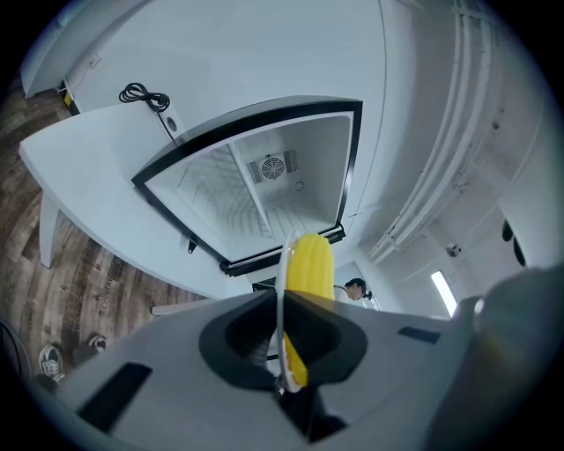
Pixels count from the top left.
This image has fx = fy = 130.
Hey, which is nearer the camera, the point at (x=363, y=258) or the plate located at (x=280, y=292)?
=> The plate located at (x=280, y=292).
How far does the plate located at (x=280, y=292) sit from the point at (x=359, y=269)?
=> 124.8 inches.
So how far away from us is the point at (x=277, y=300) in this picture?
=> 4.0 inches.
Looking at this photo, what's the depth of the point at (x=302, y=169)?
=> 19.8 inches.
